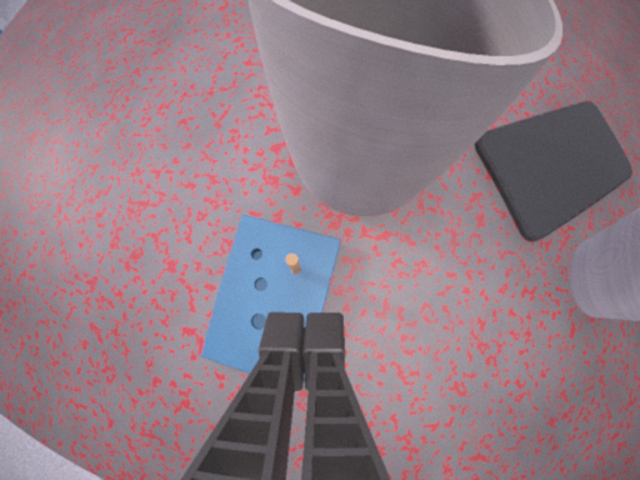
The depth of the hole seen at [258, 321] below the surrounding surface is 5mm.
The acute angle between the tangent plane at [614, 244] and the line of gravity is 7 degrees.
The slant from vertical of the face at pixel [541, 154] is 90 degrees.
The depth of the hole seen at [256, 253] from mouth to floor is 7mm.
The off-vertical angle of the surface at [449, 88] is 0 degrees.
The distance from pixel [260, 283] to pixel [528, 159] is 168mm.
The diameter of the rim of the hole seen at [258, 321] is 7mm.
